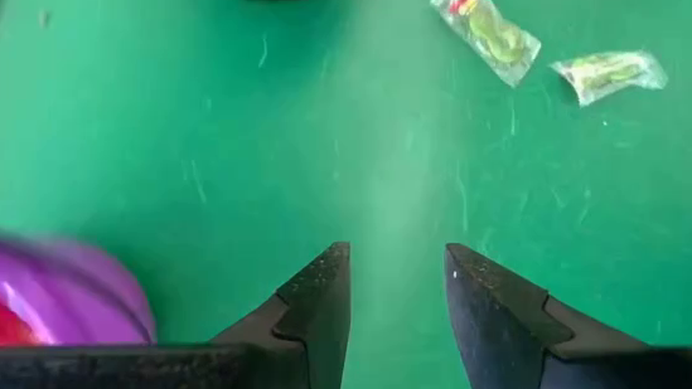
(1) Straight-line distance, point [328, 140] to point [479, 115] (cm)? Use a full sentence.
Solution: A straight line from point [328, 140] to point [479, 115] would be 10.6 cm long.
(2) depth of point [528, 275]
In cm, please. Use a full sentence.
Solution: The range from the camera to point [528, 275] is 28.2 cm.
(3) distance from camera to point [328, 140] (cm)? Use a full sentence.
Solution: The camera sees point [328, 140] at a depth of 26.6 cm.
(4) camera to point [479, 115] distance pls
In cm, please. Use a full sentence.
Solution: Point [479, 115] has a depth from the camera of 27.8 cm.
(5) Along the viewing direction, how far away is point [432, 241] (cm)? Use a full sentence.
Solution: Judging by eye, point [432, 241] is 27.4 cm from the camera.
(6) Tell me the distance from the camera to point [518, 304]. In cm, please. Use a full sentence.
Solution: The distance from the camera to point [518, 304] is 7.1 cm.
